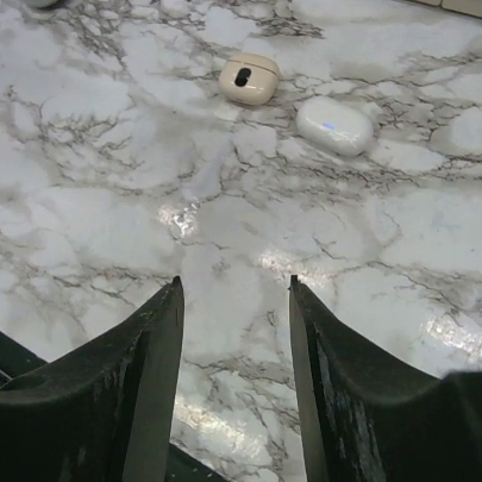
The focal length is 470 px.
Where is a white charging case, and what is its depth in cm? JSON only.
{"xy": [329, 124], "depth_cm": 39.1}
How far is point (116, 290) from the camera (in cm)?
41.3
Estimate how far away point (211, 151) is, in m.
0.43
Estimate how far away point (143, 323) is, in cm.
11.1
